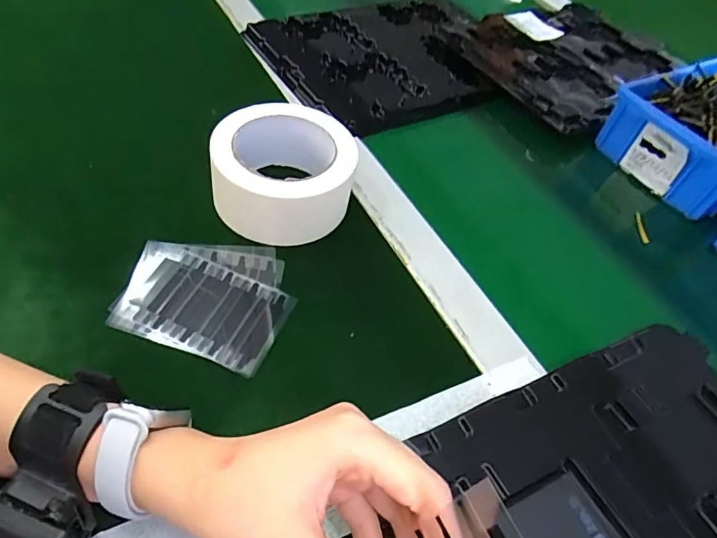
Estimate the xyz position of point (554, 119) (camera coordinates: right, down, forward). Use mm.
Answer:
(201, -155, 552)

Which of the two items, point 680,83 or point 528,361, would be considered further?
point 680,83

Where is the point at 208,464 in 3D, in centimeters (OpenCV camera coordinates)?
(-6.3, 8.2, 20.2)

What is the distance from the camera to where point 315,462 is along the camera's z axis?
19.4 cm

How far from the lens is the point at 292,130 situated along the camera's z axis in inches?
16.20

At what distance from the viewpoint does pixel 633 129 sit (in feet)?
1.687

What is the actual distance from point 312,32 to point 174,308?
44.6cm

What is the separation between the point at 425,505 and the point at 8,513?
183 mm

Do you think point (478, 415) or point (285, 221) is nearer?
point (478, 415)

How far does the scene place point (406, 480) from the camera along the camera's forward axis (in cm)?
19.2

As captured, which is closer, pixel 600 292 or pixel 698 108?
pixel 698 108

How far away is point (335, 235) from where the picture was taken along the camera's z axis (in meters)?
0.413

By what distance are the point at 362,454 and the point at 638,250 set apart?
44.9 centimetres

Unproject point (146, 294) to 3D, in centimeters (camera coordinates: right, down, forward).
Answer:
(-15.1, 1.8, 33.9)

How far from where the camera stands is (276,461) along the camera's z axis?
19.8cm

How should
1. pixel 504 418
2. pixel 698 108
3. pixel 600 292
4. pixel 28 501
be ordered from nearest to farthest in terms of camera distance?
1. pixel 28 501
2. pixel 504 418
3. pixel 698 108
4. pixel 600 292

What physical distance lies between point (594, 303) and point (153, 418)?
0.493m

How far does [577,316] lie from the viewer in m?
0.574

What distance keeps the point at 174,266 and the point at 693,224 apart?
1.529ft

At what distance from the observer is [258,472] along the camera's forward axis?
19.6 centimetres

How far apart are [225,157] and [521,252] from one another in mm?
389

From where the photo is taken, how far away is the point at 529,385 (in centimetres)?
34.6

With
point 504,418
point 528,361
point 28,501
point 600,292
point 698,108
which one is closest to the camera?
point 28,501
